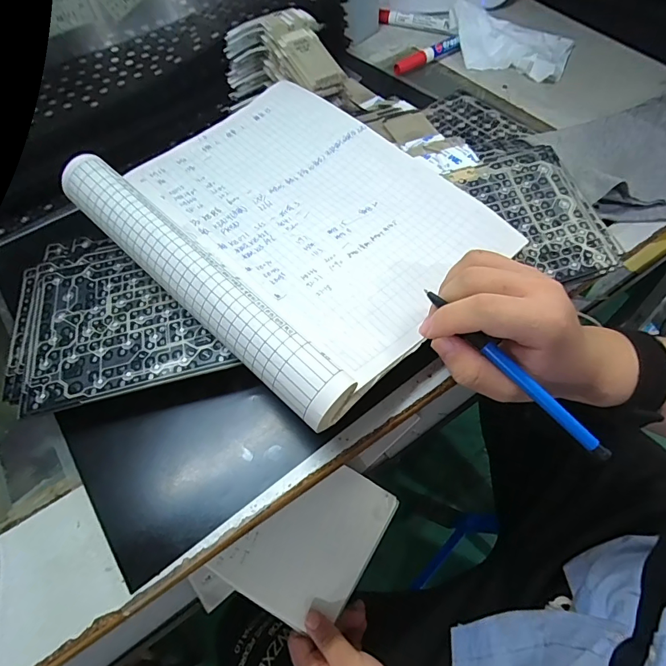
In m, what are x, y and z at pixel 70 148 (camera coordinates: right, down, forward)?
(-0.265, -0.186, 0.423)

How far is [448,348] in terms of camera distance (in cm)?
25.2

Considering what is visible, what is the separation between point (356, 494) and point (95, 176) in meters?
0.372

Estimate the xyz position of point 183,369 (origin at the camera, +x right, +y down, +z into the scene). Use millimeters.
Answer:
(-101, 25, 284)

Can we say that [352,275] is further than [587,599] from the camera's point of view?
No

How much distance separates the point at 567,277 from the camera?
1.031ft

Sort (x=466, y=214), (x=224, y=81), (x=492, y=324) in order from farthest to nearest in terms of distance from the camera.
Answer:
1. (x=224, y=81)
2. (x=466, y=214)
3. (x=492, y=324)

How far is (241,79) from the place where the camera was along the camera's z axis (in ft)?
1.507

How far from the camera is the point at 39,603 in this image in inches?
9.55

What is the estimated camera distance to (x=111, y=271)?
0.333 metres

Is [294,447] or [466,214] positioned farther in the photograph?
[466,214]

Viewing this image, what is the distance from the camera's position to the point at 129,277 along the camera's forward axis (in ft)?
1.074

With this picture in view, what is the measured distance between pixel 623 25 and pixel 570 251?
1.341 ft

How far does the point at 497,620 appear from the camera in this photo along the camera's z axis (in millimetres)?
380

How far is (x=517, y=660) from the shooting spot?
1.185 ft

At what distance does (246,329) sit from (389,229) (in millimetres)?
145

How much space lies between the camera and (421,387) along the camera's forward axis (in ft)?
0.972

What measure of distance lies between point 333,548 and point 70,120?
0.500 m

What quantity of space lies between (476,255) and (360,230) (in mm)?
101

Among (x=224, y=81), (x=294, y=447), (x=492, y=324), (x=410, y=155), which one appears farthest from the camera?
(x=224, y=81)

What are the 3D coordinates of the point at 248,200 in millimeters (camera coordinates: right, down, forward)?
(-70, -110, 348)

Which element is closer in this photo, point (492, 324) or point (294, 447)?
point (492, 324)

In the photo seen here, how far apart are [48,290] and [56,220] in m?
0.123
